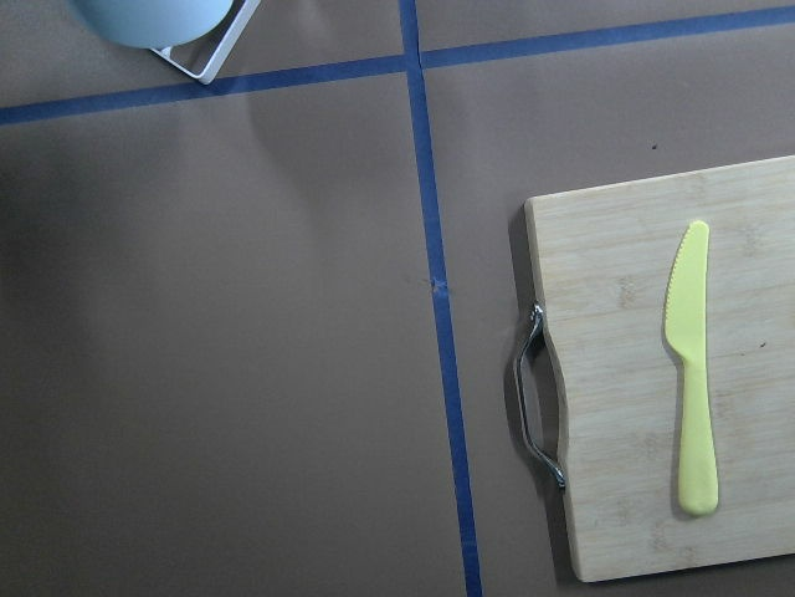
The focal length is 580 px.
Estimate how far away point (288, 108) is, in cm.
33.9
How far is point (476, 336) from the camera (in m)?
0.35
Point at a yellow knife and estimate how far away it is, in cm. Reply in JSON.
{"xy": [686, 301], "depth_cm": 33.1}
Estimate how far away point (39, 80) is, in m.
0.34
